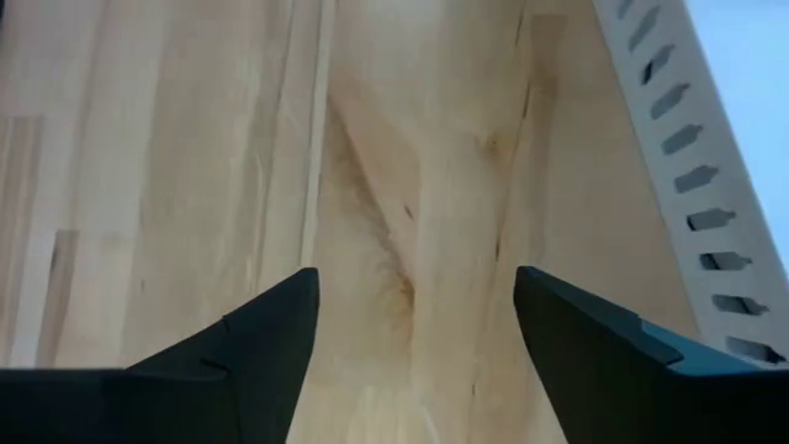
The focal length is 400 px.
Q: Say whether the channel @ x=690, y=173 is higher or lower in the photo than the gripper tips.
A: higher
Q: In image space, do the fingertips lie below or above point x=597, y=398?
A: above
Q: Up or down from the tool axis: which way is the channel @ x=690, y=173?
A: up
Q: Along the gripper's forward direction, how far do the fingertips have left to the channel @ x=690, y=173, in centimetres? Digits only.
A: 4.3
